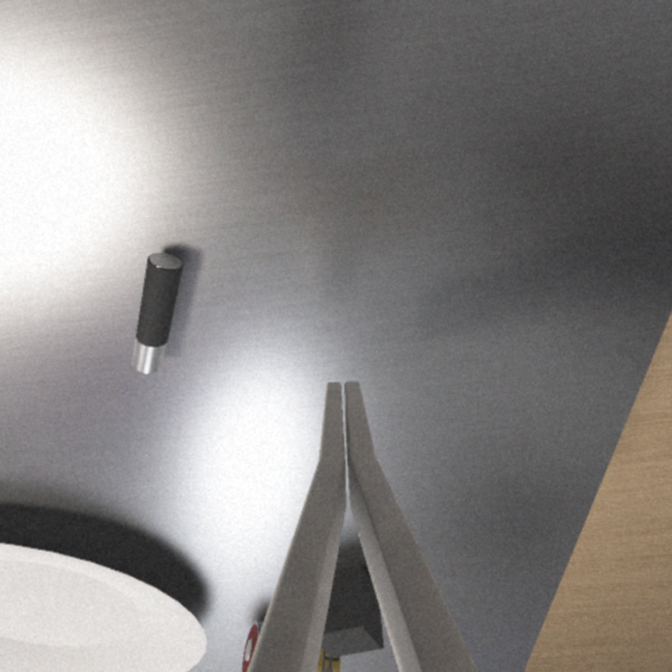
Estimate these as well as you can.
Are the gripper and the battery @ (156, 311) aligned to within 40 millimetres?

No

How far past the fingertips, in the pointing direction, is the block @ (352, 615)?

It's 12 millimetres.

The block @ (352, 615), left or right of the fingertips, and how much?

Looks like 8 millimetres to the right.

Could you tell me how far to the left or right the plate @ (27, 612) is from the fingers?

It's 203 millimetres to the left.

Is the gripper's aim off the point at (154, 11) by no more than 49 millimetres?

No

